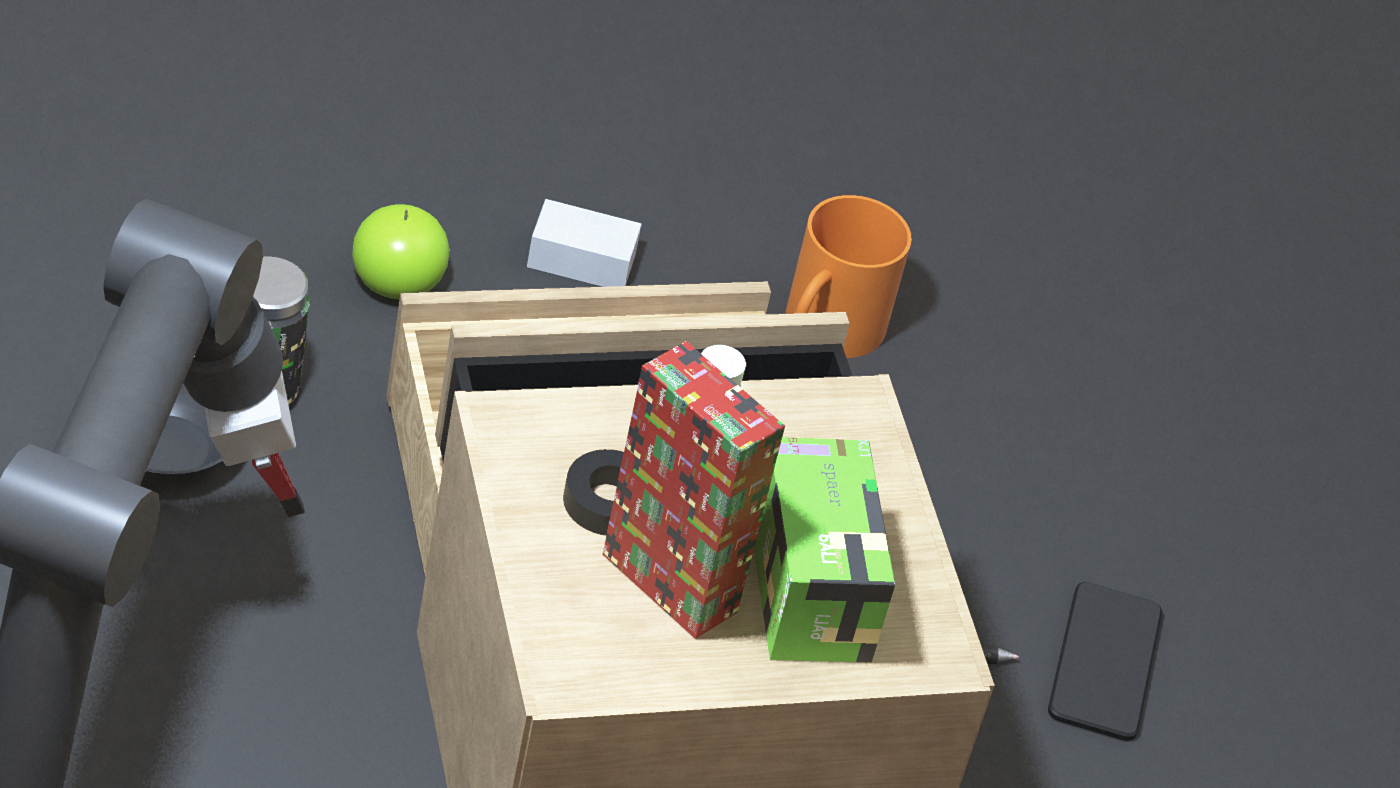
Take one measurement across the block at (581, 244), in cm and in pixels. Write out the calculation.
Physical size ≈ 8.5 cm
Edges: (533, 232), (633, 258)
Size in the image = sqrt((633 - 533)^2 + (258 - 232)^2) = 103 px
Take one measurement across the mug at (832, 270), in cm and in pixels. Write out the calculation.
Physical size ≈ 8.3 cm
Edges: (798, 261), (897, 288)
Size in the image = sqrt((897 - 798)^2 + (288 - 261)^2) = 103 px
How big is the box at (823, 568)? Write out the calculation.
Physical size ≈ 14.8 cm
Edges: (821, 660), (828, 439)
Size in the image = sqrt((828 - 821)^2 + (660 - 439)^2) = 221 px
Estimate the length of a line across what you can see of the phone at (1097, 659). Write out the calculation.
Physical size ≈ 6.9 cm
Edges: (1061, 651), (1149, 671)
Size in the image = sqrt((1149 - 1061)^2 + (671 - 651)^2) = 90 px
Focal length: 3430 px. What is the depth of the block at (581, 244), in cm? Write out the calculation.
Distance = focal length * physical size / size in the image = 3430 * 8.5 / 103 = 283.1 cm
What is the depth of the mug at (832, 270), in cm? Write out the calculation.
Distance = focal length * physical size / size in the image = 3430 * 8.3 / 103 = 276.4 cm
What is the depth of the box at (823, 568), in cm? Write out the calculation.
Distance = focal length * physical size / size in the image = 3430 * 14.8 / 221 = 229.7 cm
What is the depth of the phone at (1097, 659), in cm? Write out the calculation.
Distance = focal length * physical size / size in the image = 3430 * 6.9 / 90 = 263.0 cm
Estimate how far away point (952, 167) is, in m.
3.013
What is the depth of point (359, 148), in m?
2.905
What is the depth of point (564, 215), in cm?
283.4
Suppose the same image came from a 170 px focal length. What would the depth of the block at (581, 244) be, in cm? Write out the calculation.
Distance = focal length * physical size / size in the image = 170 * 8.5 / 103 = 14.0 cm
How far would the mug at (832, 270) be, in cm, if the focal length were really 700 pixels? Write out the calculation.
Distance = focal length * physical size / size in the image = 700 * 8.3 / 103 = 56.4 cm
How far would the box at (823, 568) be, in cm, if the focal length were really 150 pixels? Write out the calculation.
Distance = focal length * physical size / size in the image = 150 * 14.8 / 221 = 10.0 cm
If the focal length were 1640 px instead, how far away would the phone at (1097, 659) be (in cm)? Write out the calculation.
Distance = focal length * physical size / size in the image = 1640 * 6.9 / 90 = 125.7 cm
